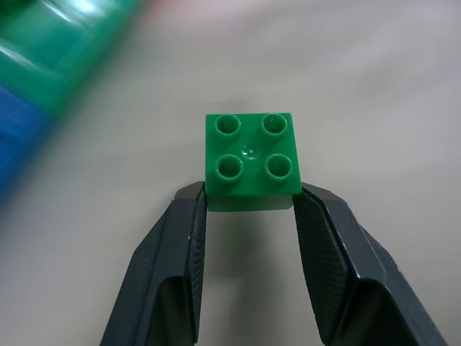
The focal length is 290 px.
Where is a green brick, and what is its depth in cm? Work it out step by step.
Pixel: (252, 167)
Endpoints: (252, 114), (253, 210)
Apparent size = sqrt((253 - 252)^2 + (210 - 114)^2) = 96 px
Real size ≈ 3.4 cm
Distance = focal length * real size / apparent size = 290 * 3.4 / 96 = 10.3 cm
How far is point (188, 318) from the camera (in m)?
0.067
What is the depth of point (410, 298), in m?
0.058
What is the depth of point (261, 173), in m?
0.093
